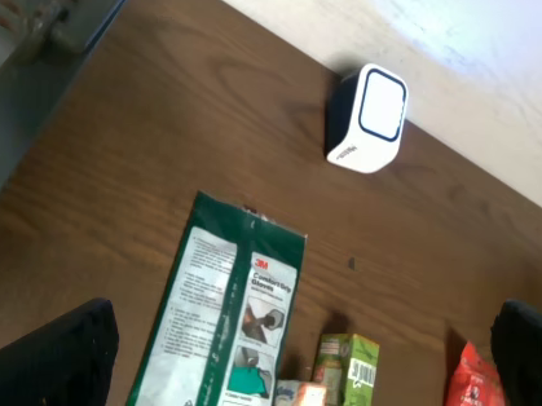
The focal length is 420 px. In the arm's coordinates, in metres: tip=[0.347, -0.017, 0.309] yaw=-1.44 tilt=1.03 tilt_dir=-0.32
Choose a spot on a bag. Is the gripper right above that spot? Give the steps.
Bag: pixel (219, 332)
Going straight down, the gripper lands at: (60, 349)
Offset right in the picture ≈ 0.128 m
Offset up in the picture ≈ 0.019 m
Picture right, in the arm's axes = (cos(yaw), sin(yaw)) = (cos(-1.44), sin(-1.44)) = (0.130, -0.991)
Picture up, in the arm's axes = (-sin(yaw), cos(yaw)) = (0.991, 0.130)
Move = offset right · picture right + offset up · picture up = 0.128 · (0.130, -0.991) + 0.019 · (0.991, 0.130) = (0.035, -0.124) m
New position = tip + move = (0.347, -0.017) + (0.035, -0.124) = (0.382, -0.141) m
Length of the move = √(0.035² + (-0.124)²) = 0.129 m
Lined up (within 0.02 m)? 0.129 ≥ 0.02, so no
